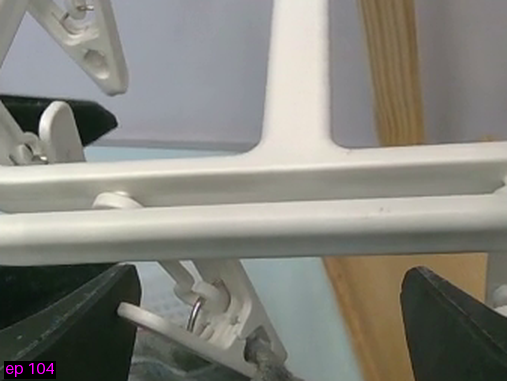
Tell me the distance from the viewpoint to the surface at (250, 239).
Approximately 11.7 centimetres.
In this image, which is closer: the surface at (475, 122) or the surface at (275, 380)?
The surface at (275, 380).
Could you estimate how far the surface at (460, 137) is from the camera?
Approximately 73.7 centimetres.
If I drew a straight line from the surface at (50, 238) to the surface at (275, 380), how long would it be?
Approximately 6.9 centimetres.
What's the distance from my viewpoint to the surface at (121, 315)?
Approximately 13.3 centimetres.
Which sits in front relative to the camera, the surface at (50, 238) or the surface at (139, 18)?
The surface at (50, 238).
